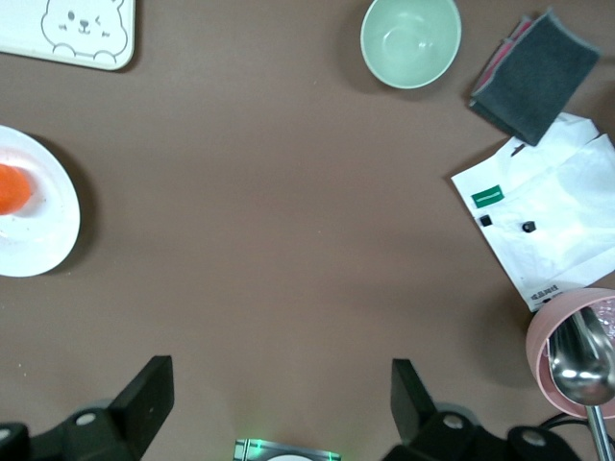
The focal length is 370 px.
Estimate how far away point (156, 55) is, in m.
0.511
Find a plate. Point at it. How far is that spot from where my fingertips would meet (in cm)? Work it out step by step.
Where the fingertips would meet: at (285, 367), depth ≈ 16.4 cm
Plate: at (42, 235), depth ≈ 57.5 cm
Forward = object depth - fingertip depth = 57.5 - 16.4 = 41.1 cm
Right of the fingertips ≈ -40.7 cm
Down from the fingertips ≈ -5.4 cm
Straight-line distance = √(forward² + right² + down²) = √(41.1² + (-40.7)² + (-5.4)²) = 58.1 cm
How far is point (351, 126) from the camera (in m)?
0.531
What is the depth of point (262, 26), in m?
0.499
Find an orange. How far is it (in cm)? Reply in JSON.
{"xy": [11, 189], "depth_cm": 51.4}
